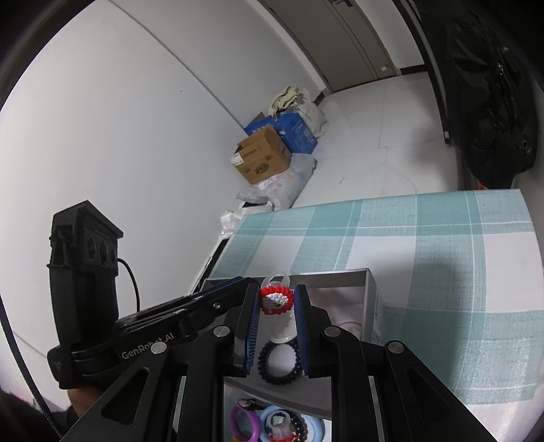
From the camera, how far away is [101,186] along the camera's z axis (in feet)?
2.126

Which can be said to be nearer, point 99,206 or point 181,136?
point 99,206

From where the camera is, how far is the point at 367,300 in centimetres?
11.2

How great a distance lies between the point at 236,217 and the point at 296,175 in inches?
15.04

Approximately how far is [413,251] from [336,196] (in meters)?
0.794

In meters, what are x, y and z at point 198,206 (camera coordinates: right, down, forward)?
(-0.412, -0.154, 1.032)

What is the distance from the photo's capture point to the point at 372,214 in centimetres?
22.4

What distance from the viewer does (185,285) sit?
98.7cm

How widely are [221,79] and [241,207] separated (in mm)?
889

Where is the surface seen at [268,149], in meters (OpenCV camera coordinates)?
(-0.045, -0.437, 0.993)

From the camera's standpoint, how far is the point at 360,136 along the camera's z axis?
1098 millimetres

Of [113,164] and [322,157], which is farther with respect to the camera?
[322,157]

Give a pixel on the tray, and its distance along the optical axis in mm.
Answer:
(372, 295), 119 mm

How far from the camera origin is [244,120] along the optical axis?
4.011ft

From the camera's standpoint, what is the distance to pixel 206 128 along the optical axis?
102.6 centimetres

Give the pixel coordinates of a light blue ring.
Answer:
(292,426)

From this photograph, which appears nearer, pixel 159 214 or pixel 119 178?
pixel 119 178

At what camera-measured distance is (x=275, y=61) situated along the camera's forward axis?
1.411 metres

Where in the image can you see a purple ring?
(243, 423)

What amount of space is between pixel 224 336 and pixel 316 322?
3.9 centimetres
